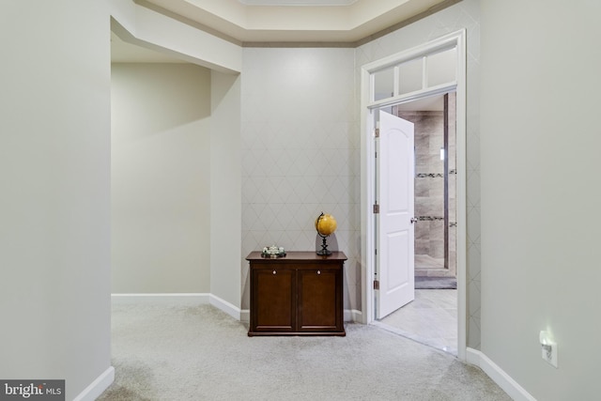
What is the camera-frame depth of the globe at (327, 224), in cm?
293.4
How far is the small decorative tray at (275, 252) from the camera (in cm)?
289.8
